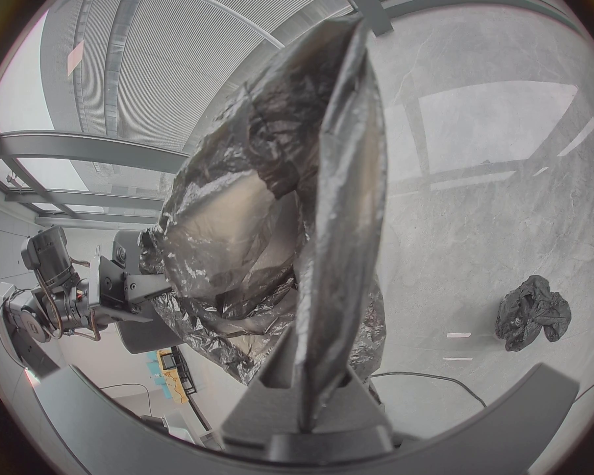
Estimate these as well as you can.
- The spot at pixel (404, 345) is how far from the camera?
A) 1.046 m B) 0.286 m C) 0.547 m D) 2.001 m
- B) 0.286 m
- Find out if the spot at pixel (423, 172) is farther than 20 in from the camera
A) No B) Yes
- A) No
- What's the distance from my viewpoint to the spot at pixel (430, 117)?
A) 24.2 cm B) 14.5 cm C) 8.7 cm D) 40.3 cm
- A) 24.2 cm
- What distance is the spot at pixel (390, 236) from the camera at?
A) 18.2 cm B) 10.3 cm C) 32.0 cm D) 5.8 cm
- C) 32.0 cm
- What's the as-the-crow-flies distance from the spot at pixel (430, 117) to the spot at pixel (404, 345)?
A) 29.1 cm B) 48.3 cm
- B) 48.3 cm
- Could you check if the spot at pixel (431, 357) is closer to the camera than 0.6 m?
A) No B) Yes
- B) Yes
